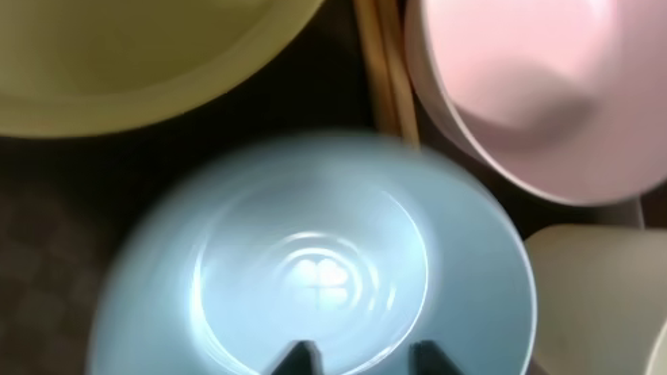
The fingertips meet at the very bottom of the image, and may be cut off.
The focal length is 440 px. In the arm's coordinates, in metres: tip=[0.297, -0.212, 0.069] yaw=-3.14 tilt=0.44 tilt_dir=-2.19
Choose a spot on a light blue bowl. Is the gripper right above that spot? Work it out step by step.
Light blue bowl: pixel (334, 241)
Where the gripper would land: (311, 287)
Error right in the image ≈ 0.007 m
Error up in the image ≈ 0.017 m
Image right, in the arm's axes = (cos(yaw), sin(yaw)) = (cos(-3.14), sin(-3.14)) = (-1.000, -0.002)
Image up, in the arm's axes = (-sin(yaw), cos(yaw)) = (0.002, -1.000)
Move = error right × image right + error up × image up = 0.007 × (-1.000, -0.002) + 0.017 × (0.002, -1.000) = (-0.007, -0.017) m
Goal = tip + move = (0.297, -0.212) + (-0.007, -0.017) = (0.290, -0.229) m
Distance to move = √((-0.007)² + (-0.017)²) = 0.018 m
Lined up (within 0.02 m)? 0.018 < 0.02, so yes
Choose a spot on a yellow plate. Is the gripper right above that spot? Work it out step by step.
Yellow plate: pixel (79, 49)
Where the gripper would land: (311, 287)
Error right in the image ≈ -0.073 m
Error up in the image ≈ 0.078 m
Image right, in the arm's axes = (cos(yaw), sin(yaw)) = (cos(-3.14), sin(-3.14)) = (-1.000, -0.002)
Image up, in the arm's axes = (-sin(yaw), cos(yaw)) = (0.002, -1.000)
Move = error right × image right + error up × image up = -0.073 × (-1.000, -0.002) + 0.078 × (0.002, -1.000) = (0.073, -0.078) m
Goal = tip + move = (0.297, -0.212) + (0.073, -0.078) = (0.370, -0.290) m
Distance to move = √(0.073² + (-0.078)²) = 0.107 m
Lined up (within 0.02 m)? 0.107 ≥ 0.02, so no
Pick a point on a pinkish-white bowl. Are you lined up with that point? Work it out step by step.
Pinkish-white bowl: pixel (578, 58)
Where the gripper would land: (311, 287)
Error right in the image ≈ 0.110 m
Error up in the image ≈ 0.087 m
Image right, in the arm's axes = (cos(yaw), sin(yaw)) = (cos(-3.14), sin(-3.14)) = (-1.000, -0.002)
Image up, in the arm's axes = (-sin(yaw), cos(yaw)) = (0.002, -1.000)
Move = error right × image right + error up × image up = 0.110 × (-1.000, -0.002) + 0.087 × (0.002, -1.000) = (-0.110, -0.087) m
Goal = tip + move = (0.297, -0.212) + (-0.110, -0.087) = (0.187, -0.299) m
Distance to move = √((-0.110)² + (-0.087)²) = 0.140 m
Lined up (within 0.02 m)? 0.140 ≥ 0.02, so no
